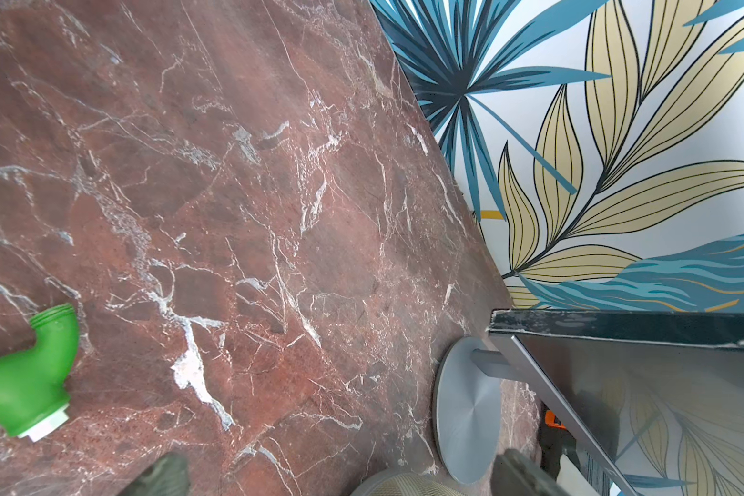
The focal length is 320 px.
Does the small green fitting sit on the left-hand side of the gripper in this picture? (yes/no)

Yes

how far forward along the gripper's axis is the small green fitting relative to the finger tips
Use cm. Roughly is fine.

Looks like 6cm.

